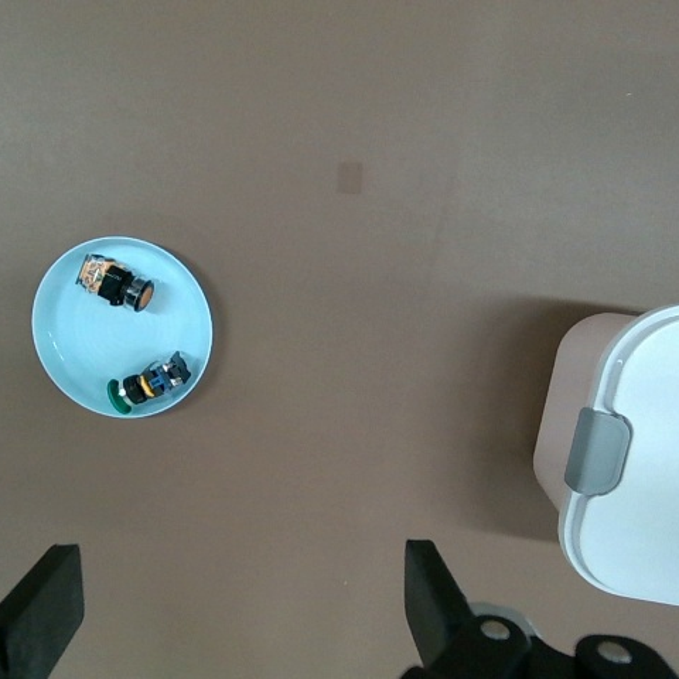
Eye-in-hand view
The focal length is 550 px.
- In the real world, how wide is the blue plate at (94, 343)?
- 18.4cm.
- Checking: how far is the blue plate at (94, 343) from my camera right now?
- 56.9cm.
